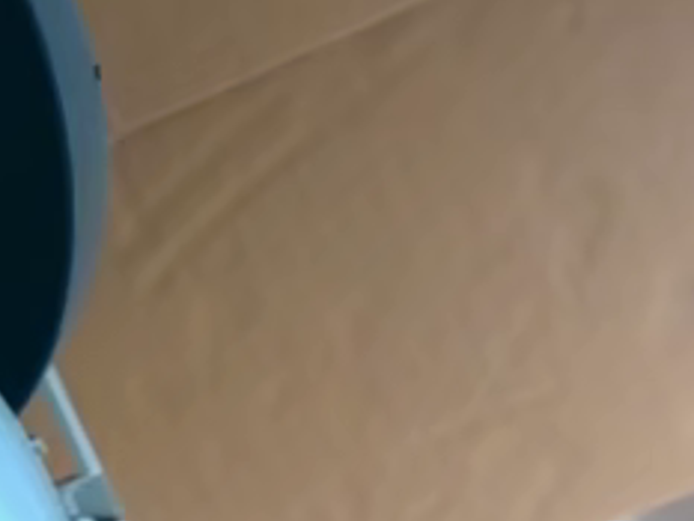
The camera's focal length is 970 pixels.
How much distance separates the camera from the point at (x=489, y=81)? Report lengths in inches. About 26.9 in
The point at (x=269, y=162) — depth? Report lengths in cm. About 67.2 cm
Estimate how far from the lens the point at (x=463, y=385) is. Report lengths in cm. About 72.6 cm
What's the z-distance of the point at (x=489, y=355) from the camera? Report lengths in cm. About 72.3 cm
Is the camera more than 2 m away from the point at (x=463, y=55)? No
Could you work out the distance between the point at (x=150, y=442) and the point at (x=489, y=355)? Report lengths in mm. About 251 mm
